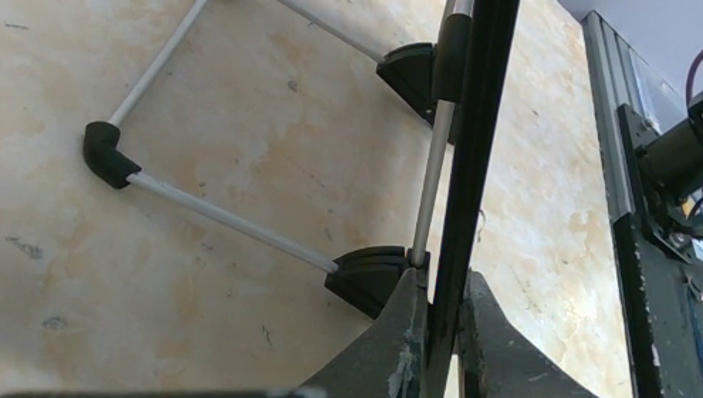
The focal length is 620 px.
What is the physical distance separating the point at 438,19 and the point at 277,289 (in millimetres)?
299

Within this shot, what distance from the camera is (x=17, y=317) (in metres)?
0.190

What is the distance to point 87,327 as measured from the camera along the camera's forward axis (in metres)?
0.199

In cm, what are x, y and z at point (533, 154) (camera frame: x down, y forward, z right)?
(-3.3, 44.5, 13.6)

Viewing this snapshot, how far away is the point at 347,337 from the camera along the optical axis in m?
0.099

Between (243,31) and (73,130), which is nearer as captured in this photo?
(73,130)

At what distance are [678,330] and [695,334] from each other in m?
0.024

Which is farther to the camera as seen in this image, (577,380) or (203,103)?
(203,103)

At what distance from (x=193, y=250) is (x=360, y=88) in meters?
0.160

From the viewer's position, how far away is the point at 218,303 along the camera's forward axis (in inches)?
9.00

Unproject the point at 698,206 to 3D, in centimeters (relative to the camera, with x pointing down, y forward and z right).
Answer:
(0.8, 54.8, 33.3)

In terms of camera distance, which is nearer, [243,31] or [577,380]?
[577,380]

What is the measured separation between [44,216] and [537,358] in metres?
0.174

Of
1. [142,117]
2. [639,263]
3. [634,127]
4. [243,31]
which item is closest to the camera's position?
[142,117]

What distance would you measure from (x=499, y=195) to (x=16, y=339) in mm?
277

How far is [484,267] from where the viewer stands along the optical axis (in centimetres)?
33.3

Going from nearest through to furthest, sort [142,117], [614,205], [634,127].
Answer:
[142,117]
[614,205]
[634,127]

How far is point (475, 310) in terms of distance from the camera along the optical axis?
0.371 feet

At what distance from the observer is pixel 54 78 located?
0.242 metres

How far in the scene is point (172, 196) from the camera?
24.0 cm

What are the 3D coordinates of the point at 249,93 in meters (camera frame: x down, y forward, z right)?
(-0.050, 0.299, -0.047)

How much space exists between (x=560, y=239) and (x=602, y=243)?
0.059 metres

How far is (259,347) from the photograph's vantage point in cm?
22.8
